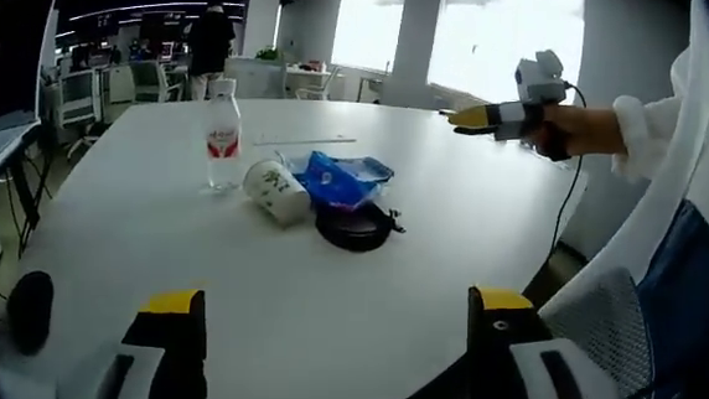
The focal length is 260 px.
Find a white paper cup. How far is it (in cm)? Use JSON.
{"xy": [272, 186], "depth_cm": 33.5}
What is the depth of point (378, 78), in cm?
350.5
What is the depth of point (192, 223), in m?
0.31
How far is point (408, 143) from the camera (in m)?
0.82
